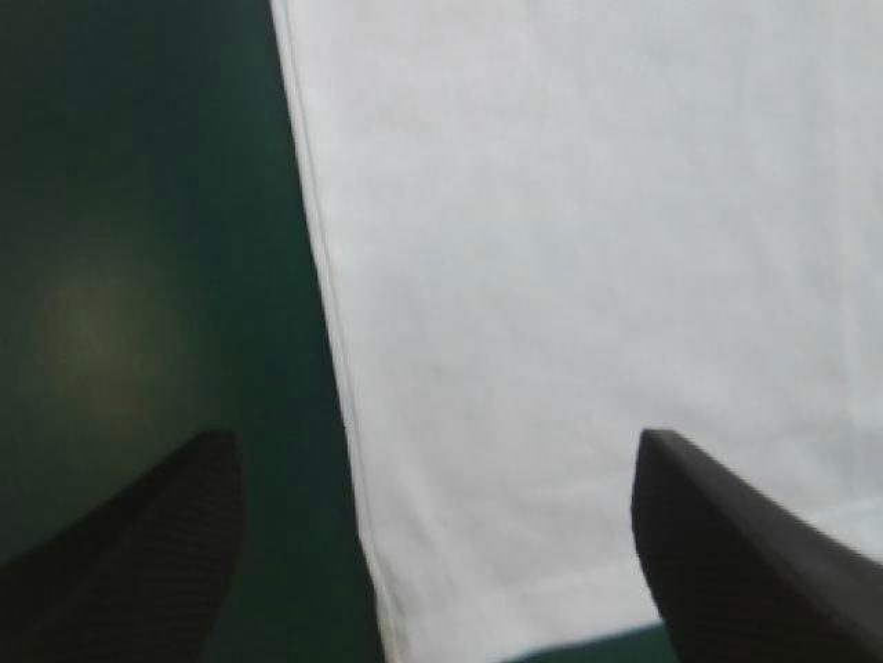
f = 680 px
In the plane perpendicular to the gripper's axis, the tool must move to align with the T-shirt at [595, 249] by 4.9 cm right and 1.1 cm up.
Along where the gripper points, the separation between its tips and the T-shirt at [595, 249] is 10.2 cm.
